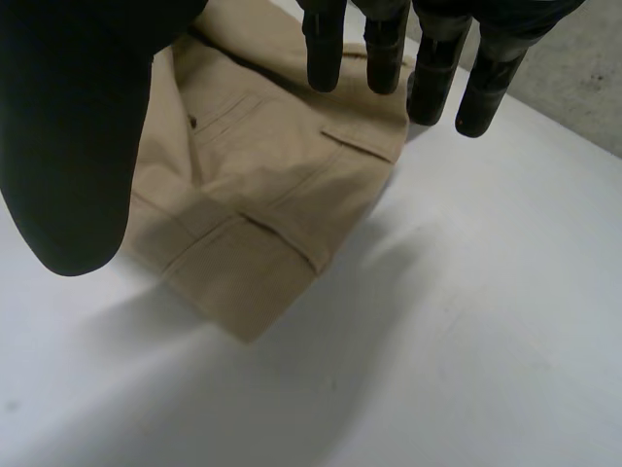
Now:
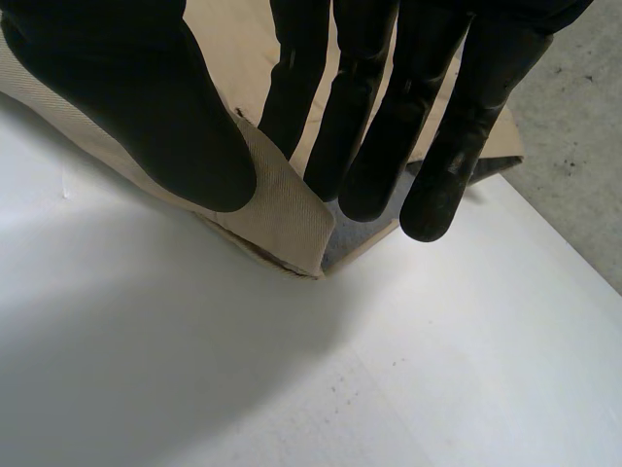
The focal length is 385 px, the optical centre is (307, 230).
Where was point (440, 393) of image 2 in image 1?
[523, 301]
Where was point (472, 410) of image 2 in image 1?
[552, 309]
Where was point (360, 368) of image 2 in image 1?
[458, 293]
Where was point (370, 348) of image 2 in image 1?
[462, 279]
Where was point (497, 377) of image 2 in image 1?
[566, 283]
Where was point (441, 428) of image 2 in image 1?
[531, 324]
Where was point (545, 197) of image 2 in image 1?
[579, 116]
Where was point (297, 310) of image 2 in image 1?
[402, 263]
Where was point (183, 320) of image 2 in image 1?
[334, 284]
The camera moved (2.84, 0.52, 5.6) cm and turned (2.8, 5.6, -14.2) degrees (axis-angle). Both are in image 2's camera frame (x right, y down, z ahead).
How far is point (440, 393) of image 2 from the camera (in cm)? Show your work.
In image 1: (523, 301)
Lens distortion: small
With the camera's turn undone = (523, 301) rotated by (-2.8, -5.6, 14.2) degrees = (454, 362)
Shift in y = 362 - 393 = -31 px
Pixels from centre = 362 - 230 = 132 px
Depth = (focal length * move down - pixels from centre * move ahead) / shift = (385 * 0.52 - 132 * 5.6) / (-31) = (200.2 - 739.2) / (-31) = -539 / (-31) = 17.4 cm
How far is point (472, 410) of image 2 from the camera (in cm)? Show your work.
In image 1: (552, 309)
Lens distortion: small
With the camera's turn undone = (552, 309) rotated by (-2.8, -5.6, 14.2) degrees = (478, 375)
Shift in y = 375 - 410 = -35 px
Pixels from centre = 375 - 230 = 145 px
Depth = (focal length * move down - pixels from centre * move ahead) / shift = (385 * 0.52 - 145 * 5.6) / (-35) = (200.2 - 812) / (-35) = -611.8 / (-35) = 17.5 cm
